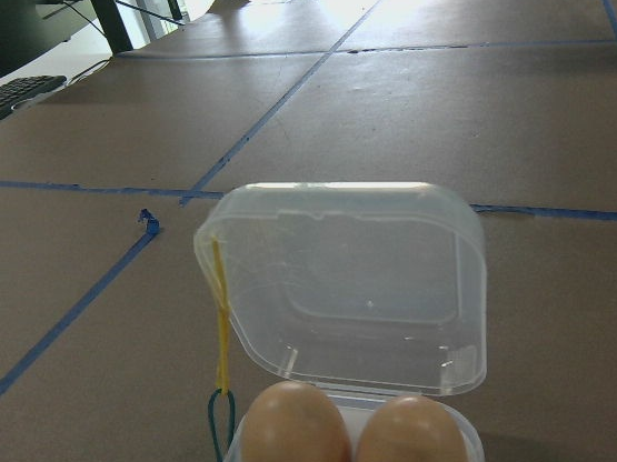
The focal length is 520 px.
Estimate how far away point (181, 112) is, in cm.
65.9
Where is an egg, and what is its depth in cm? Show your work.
Location: (295, 442)
Edges: (241, 432), (346, 432)
Apparent size = 346 − 241 = 105 px
True size ≈ 4.0 cm
Distance from the camera = focal length × true size / apparent size = 520 × 4.0 / 105 = 19.8 cm
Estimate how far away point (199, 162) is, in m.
0.53
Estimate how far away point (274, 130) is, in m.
0.57
